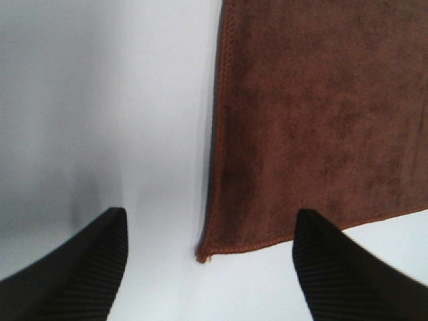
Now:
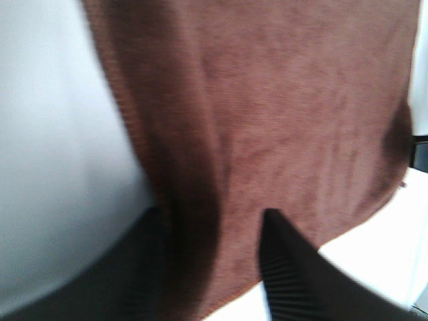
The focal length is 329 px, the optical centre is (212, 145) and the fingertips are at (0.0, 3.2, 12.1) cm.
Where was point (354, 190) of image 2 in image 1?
out of view
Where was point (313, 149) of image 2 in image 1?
[400, 122]
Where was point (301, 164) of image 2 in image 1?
[389, 133]
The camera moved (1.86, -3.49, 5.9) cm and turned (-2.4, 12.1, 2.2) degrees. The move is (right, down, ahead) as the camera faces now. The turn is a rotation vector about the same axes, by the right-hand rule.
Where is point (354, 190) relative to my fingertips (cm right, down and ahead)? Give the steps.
In image 1: out of view, so can't triangulate
Depth ~ 26.9 cm
Right of the camera = (x - centre x) * depth / focal length = (354 - 212) * 26.9 / 329 = 11.6 cm
Down from the camera = (y - centre y) * depth / focal length = (190 - 145) * 26.9 / 329 = 3.7 cm
From the fingertips = (right, down, depth) - fingertips = (11.6, 3.7, 26.9) - (0.0, 3.2, 12.1) = (11.6, 0.5, 14.8) cm
Would the fingertips close on that exact spot? no
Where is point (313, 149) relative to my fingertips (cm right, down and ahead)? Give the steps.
In image 1: (400, 122)
Lens distortion: small
Corrected for the turn = (400, 122) rotated by (2.4, -12.1, -2.2) degrees = (316, 105)
Parallax in y = 105 - 149 = -44 px
Pixels from centre = 105 - 145 = -40 px
Depth = (focal length * move down - pixels from centre * move ahead) / parallax = (329 * (-3.49) - (-40) * 5.9) / (-44) = (-1148.21 - (-236)) / (-44) = -912.21 / (-44) = 20.7 cm
Right of the camera = (x - centre x) * depth / focal length = (313 - 212) * 20.7 / 329 = 6.4 cm
Down from the camera = (y - centre y) * depth / focal length = (149 - 145) * 20.7 / 329 = 0.3 cm
From the fingertips = (right, down, depth) - fingertips = (6.4, 0.3, 20.7) - (0.0, 3.2, 12.1) = (6.4, -2.9, 8.6) cm
Would the fingertips close on that exact spot? no
